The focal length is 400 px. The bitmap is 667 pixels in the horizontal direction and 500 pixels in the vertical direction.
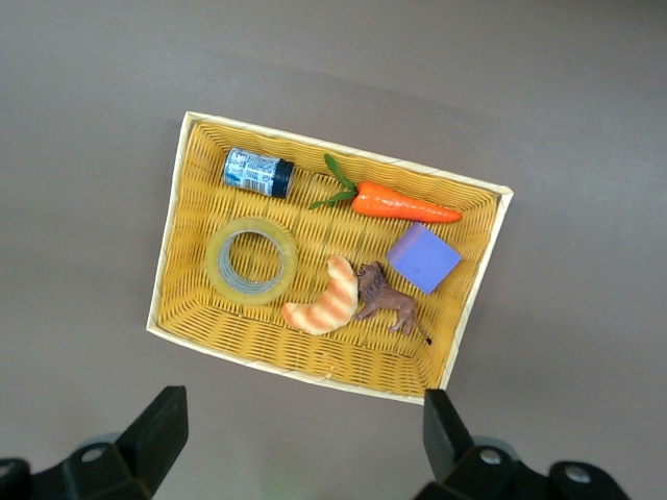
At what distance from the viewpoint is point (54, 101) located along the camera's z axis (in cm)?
51.9

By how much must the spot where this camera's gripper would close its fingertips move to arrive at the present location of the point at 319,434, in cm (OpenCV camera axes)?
(-1.4, 21.2, 43.1)

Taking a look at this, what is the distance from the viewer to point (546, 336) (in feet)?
1.844

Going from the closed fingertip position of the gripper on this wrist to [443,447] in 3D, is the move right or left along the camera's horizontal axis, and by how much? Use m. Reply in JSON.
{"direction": "right", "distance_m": 0.043}

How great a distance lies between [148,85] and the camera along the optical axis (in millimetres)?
514

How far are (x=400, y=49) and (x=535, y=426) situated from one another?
1.830 ft

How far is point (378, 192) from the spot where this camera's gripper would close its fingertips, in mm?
363

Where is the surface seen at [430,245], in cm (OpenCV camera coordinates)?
(11.2, -0.8, 47.8)

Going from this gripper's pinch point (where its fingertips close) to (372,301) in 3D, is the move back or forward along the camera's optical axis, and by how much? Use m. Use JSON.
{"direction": "forward", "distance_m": 0.361}

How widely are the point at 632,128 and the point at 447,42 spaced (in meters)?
0.263

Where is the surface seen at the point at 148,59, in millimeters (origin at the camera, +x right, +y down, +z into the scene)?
(-239, -244, 509)

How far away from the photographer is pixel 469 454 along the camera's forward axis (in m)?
0.108

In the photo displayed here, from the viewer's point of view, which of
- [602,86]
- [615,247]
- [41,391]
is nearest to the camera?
[602,86]

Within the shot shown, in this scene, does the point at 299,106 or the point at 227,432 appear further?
the point at 227,432

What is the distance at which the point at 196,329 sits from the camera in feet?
1.728

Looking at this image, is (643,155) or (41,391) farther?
(41,391)

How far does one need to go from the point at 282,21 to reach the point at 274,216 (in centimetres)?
24.4

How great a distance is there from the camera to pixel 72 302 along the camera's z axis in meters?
0.566

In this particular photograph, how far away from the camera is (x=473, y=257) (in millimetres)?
494

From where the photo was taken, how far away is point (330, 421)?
591 mm

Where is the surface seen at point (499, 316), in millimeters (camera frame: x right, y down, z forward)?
(227, 90, 559)

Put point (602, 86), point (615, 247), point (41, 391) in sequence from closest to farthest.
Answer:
point (602, 86), point (615, 247), point (41, 391)

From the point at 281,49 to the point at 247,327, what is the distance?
1.200ft

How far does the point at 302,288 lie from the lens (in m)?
0.554

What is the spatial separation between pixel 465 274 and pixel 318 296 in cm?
19.6

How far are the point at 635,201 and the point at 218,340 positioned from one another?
57.9cm

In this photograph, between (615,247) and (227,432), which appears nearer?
(615,247)
